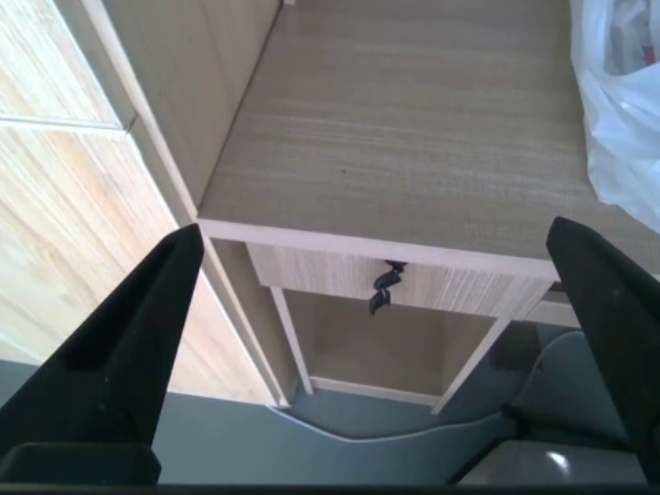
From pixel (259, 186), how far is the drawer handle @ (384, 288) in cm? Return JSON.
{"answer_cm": 14.3}
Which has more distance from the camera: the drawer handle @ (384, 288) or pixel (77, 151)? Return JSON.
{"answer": "drawer handle @ (384, 288)"}
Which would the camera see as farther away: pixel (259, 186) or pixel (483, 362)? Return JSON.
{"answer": "pixel (483, 362)"}
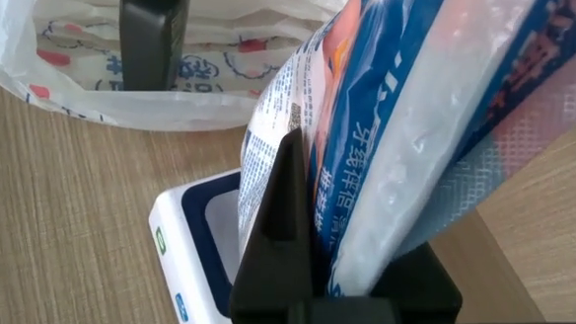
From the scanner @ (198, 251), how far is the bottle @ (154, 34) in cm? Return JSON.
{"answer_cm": 16.3}
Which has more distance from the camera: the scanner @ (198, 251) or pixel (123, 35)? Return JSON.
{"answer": "pixel (123, 35)"}
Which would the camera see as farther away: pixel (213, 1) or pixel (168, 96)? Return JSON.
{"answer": "pixel (213, 1)"}
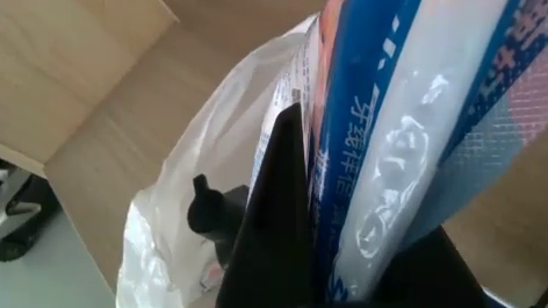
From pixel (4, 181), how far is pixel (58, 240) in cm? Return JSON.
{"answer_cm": 32.8}
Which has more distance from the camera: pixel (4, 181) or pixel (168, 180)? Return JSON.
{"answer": "pixel (4, 181)"}
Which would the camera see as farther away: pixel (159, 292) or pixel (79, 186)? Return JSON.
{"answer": "pixel (79, 186)"}
